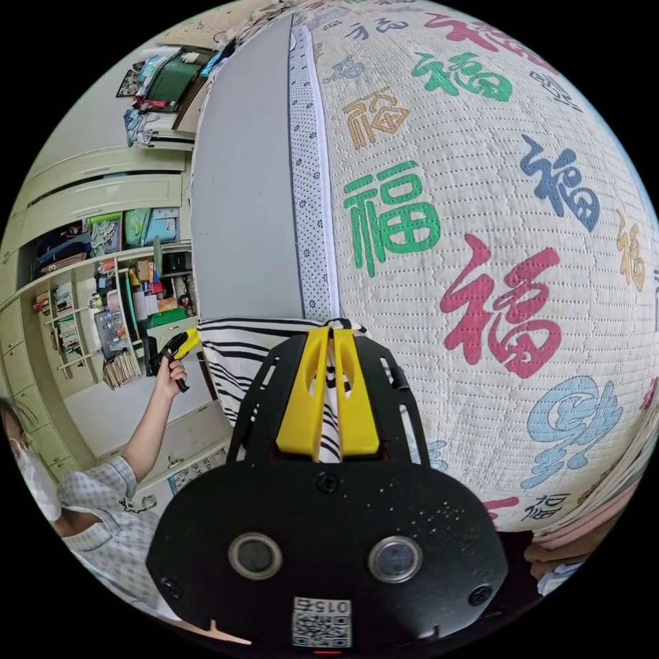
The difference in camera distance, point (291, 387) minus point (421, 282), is -7 cm.
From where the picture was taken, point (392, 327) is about 17 cm away.
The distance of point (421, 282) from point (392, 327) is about 5 cm.
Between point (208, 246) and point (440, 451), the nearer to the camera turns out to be point (440, 451).
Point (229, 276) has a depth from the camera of 32 cm.
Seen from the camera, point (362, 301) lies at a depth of 19 cm.
